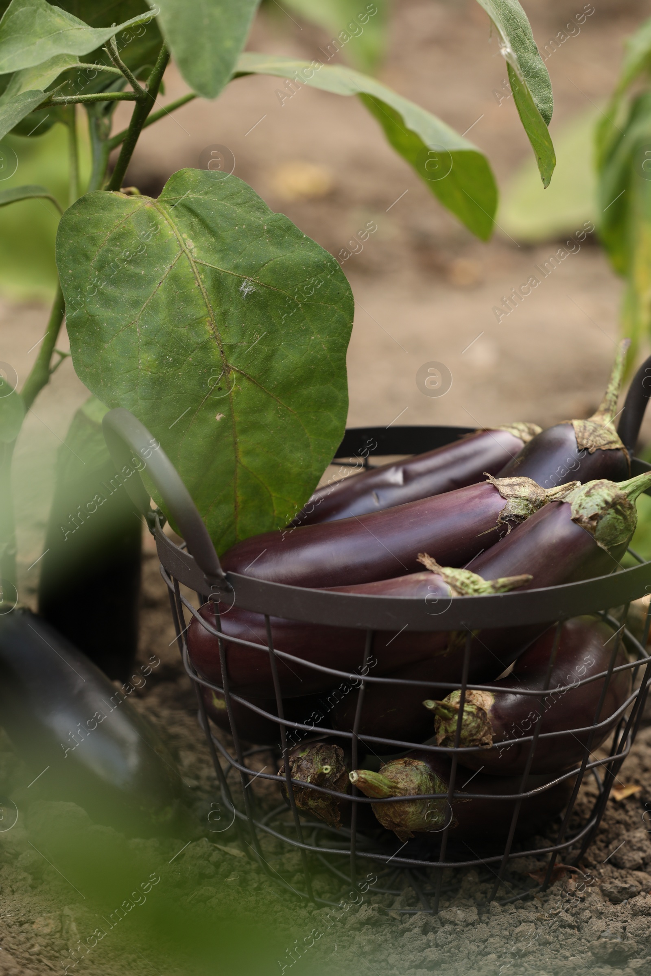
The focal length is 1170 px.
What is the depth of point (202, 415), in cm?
60.3
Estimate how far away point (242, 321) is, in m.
0.606
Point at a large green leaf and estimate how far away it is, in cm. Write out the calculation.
Pixel: (212, 340)
Endpoints: (118, 193), (300, 506)
Apparent size = sqrt((300 - 118)^2 + (506 - 193)^2) = 362 px
Physical size ≈ 18.8 cm
Depth = focal length * physical size / apparent size = 1170 * 18.8 / 362 = 60.8 cm
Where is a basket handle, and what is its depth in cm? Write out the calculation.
Pixel: (164, 479)
Endpoints: (109, 411), (223, 583)
Apparent size = sqrt((223 - 109)^2 + (583 - 411)^2) = 206 px
Physical size ≈ 9.3 cm
Depth = focal length * physical size / apparent size = 1170 * 9.3 / 206 = 52.8 cm
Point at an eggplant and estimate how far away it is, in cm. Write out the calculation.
Pixel: (392, 537)
Endpoints: (224, 569), (570, 490)
Apparent size = sqrt((570 - 224)^2 + (569 - 490)^2) = 355 px
Physical size ≈ 17.8 cm
Depth = focal length * physical size / apparent size = 1170 * 17.8 / 355 = 58.7 cm
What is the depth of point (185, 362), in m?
0.600
